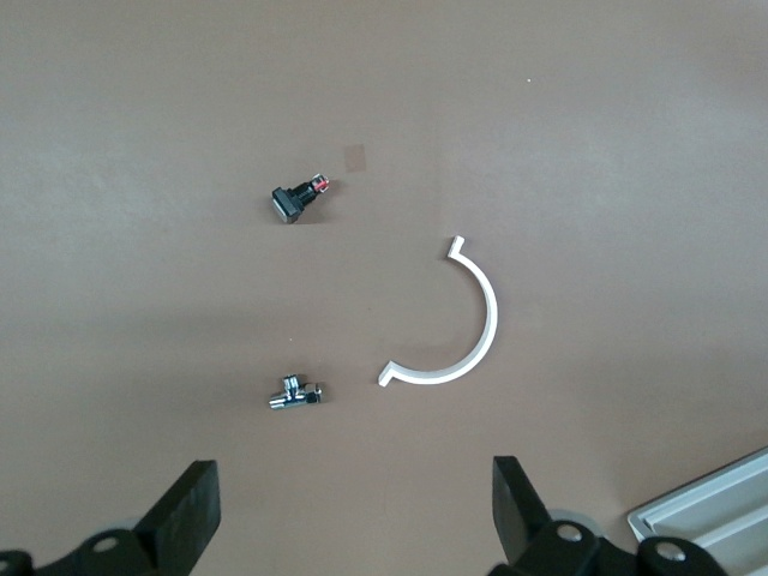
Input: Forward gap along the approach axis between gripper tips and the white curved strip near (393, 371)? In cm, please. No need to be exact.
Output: About 38 cm, forward only.
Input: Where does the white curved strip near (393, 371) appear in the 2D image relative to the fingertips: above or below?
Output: The white curved strip near (393, 371) appears above the fingertips in the 2D image.
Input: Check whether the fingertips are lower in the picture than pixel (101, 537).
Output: No.
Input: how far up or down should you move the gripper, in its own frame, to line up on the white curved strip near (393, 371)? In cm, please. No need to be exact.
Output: Move the gripper 6 cm down.
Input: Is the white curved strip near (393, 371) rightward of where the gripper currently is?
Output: Yes.
